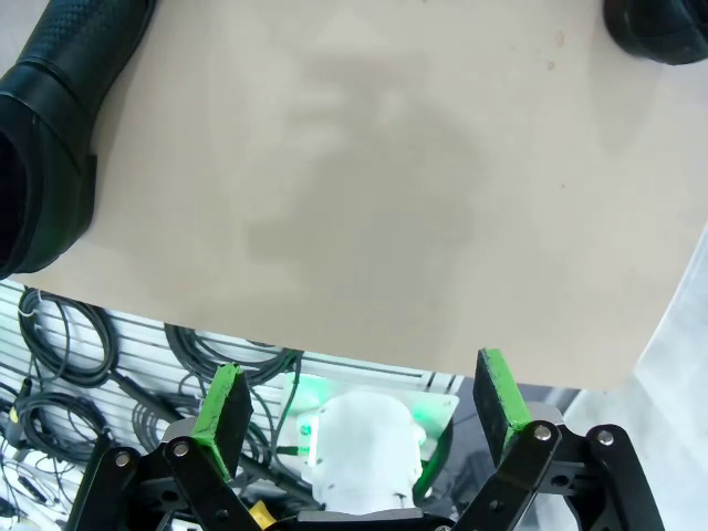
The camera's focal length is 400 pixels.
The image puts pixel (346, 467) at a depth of 431 mm.
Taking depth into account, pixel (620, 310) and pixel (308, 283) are 283 mm apart.
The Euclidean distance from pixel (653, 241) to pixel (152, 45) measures 425 mm.
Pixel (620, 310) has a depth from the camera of 315 mm.
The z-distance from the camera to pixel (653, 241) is 285 mm.
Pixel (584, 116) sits 241 mm from the camera.
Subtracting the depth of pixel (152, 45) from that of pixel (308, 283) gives 82 mm.
